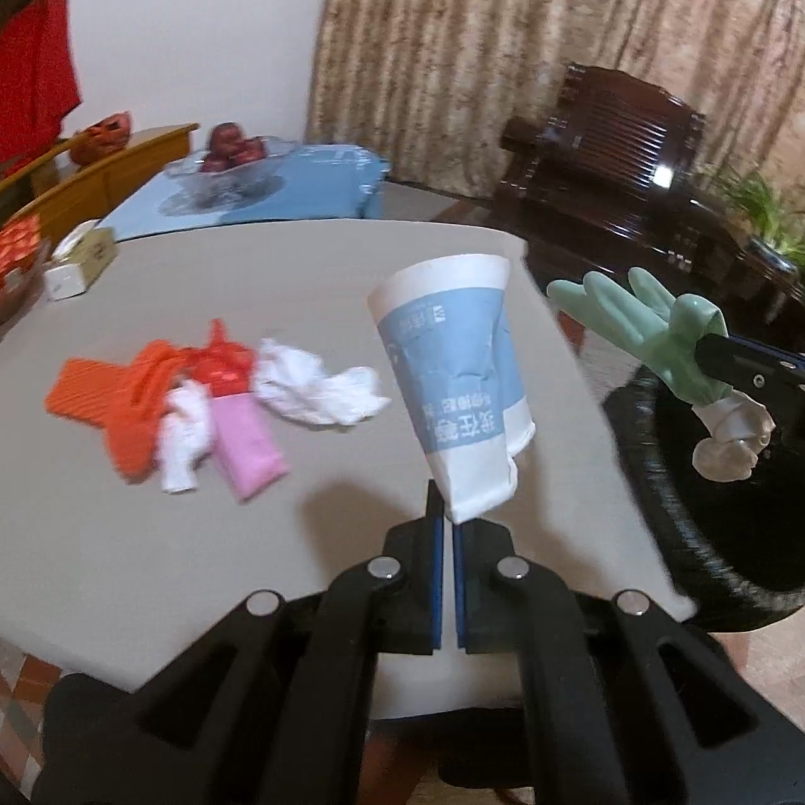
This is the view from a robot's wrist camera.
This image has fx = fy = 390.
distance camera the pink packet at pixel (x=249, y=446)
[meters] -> about 0.245 meters
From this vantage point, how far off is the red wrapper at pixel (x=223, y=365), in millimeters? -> about 281 millimeters
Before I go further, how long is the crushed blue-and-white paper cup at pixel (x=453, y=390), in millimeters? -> about 69 millimeters
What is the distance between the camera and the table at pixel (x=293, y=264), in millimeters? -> about 448 millimeters
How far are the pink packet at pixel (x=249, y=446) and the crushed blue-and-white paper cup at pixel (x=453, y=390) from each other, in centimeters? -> about 20.4 centimeters
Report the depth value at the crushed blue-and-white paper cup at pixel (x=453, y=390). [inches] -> about 4.0 inches
